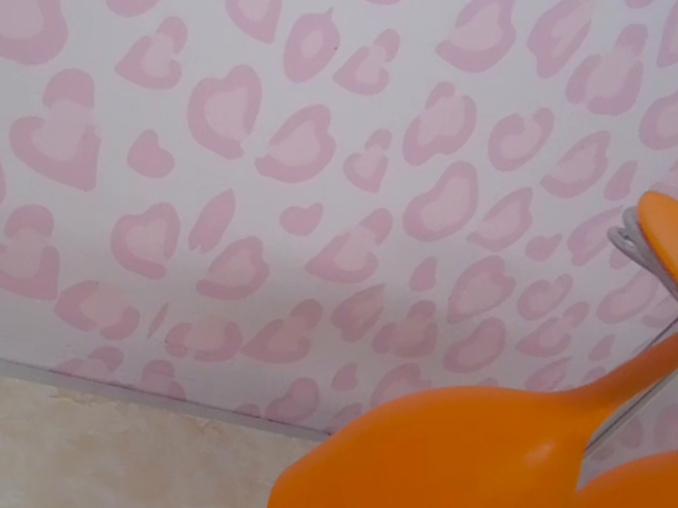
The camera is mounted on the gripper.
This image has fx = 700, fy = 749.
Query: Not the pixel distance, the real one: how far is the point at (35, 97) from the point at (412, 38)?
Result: They're about 10.9 inches apart.
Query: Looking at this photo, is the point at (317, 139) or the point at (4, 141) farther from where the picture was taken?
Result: The more distant is the point at (317, 139).
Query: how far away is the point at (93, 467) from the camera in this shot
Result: Approximately 18.7 inches.
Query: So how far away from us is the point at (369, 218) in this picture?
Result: About 24.7 inches.
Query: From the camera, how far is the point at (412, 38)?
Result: 21.9 inches, roughly.
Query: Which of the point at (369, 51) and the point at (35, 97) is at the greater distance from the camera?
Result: Farther: the point at (369, 51)
